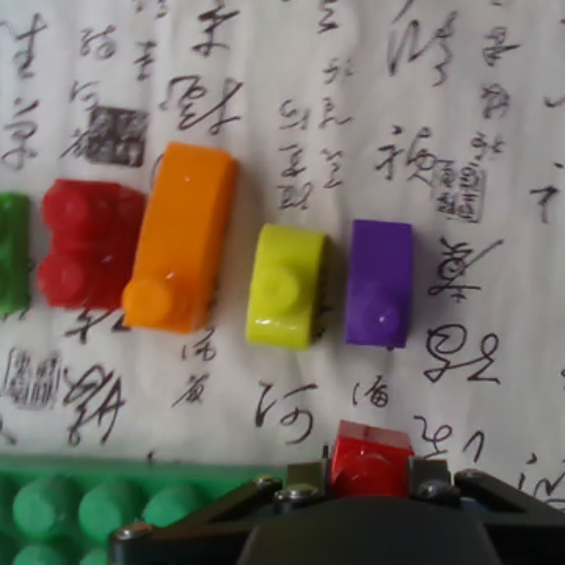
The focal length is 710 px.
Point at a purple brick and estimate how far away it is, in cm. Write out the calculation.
Position in the image: (380, 280)
Opposite edges: (349, 281), (412, 286)
Apparent size = √((412 - 349)² + (286 - 281)²) = 63 px
Actual size ≈ 3.0 cm
Distance from the camera = focal length · actual size / apparent size = 710 · 3.0 / 63 = 33.8 cm
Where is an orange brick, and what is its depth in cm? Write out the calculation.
Position in the image: (171, 287)
Opposite edges: (160, 329), (199, 147)
Apparent size = √((199 - 160)² + (329 - 147)²) = 186 px
Actual size ≈ 9.3 cm
Distance from the camera = focal length · actual size / apparent size = 710 · 9.3 / 186 = 35.5 cm
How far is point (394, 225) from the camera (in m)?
0.361
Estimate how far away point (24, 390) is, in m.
0.376
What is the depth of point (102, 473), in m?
0.359
